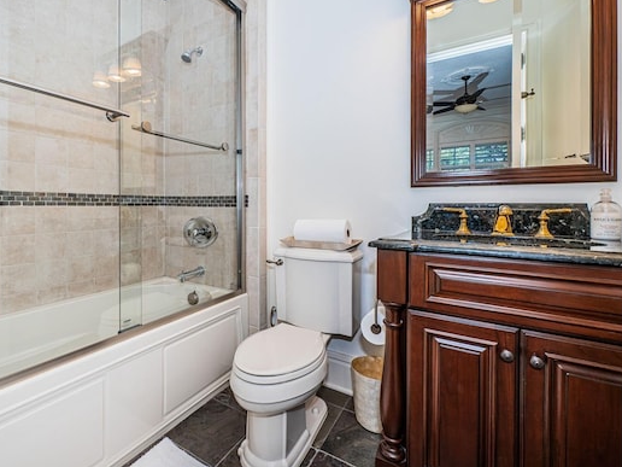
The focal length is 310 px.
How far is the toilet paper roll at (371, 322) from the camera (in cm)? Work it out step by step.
Endpoints: (379, 305), (379, 346)
Physical size ≈ 18.7 cm
Apparent size = 346 - 305 = 41 px
Depth = focal length · physical size / apparent size = 310 · 18.7 / 41 = 141.4 cm
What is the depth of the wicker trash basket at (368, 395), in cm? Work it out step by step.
Endpoints: (368, 355), (367, 431)
Physical size ≈ 34.7 cm
Apparent size = √((368 - 367)² + (431 - 355)²) = 76 px
Depth = focal length · physical size / apparent size = 310 · 34.7 / 76 = 141.5 cm
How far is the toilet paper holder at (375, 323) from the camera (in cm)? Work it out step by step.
Endpoints: (376, 300), (376, 334)
Physical size ≈ 15.7 cm
Apparent size = 334 - 300 = 34 px
Depth = focal length · physical size / apparent size = 310 · 15.7 / 34 = 143.1 cm
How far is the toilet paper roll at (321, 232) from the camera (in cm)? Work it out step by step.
Endpoints: (292, 230), (350, 230)
Physical size ≈ 28.3 cm
Apparent size = 350 - 292 = 58 px
Depth = focal length · physical size / apparent size = 310 · 28.3 / 58 = 151.3 cm
